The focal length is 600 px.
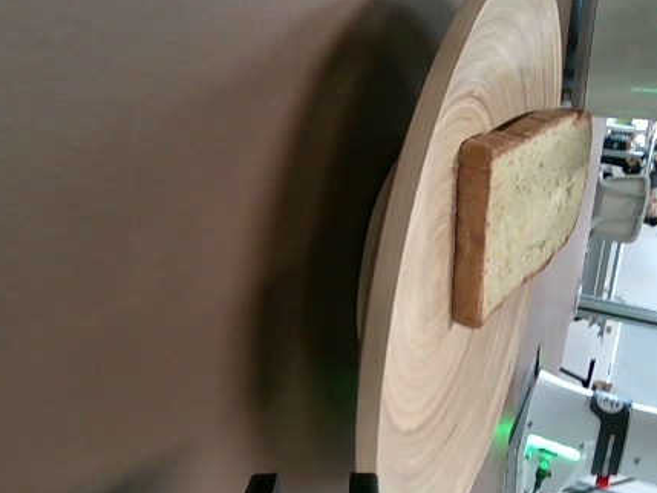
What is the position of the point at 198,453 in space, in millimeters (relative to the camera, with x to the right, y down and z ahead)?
(-41, 65, 183)

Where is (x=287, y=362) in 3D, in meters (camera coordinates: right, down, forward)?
(-0.015, 0.044, 0.222)

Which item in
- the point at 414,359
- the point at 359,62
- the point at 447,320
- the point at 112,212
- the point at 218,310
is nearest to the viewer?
the point at 112,212

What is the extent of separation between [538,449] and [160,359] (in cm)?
80.7

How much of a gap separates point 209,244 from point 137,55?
0.06 metres

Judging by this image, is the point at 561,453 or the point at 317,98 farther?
the point at 561,453

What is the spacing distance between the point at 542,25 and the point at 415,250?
7.08 inches

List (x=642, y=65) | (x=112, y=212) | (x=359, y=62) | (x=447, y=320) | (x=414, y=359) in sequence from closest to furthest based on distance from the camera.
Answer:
(x=112, y=212)
(x=359, y=62)
(x=414, y=359)
(x=447, y=320)
(x=642, y=65)

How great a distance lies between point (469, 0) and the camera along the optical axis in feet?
0.74

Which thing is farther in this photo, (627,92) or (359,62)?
(627,92)

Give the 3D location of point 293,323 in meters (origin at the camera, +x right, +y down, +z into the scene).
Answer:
(-0.013, 0.029, 0.221)

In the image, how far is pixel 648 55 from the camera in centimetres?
62.1

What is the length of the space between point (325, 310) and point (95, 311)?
11.7cm

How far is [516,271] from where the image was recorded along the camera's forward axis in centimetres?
35.0

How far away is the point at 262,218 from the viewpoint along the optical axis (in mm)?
193

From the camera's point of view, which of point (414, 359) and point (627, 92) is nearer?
point (414, 359)

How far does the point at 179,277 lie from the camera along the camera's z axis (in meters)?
0.16

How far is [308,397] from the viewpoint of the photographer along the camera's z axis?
24.2cm

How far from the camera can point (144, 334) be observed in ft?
0.51

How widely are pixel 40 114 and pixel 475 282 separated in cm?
24.0

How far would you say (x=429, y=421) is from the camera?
1.077 feet

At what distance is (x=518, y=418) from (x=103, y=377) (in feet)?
2.58

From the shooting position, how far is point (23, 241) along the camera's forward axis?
122 millimetres
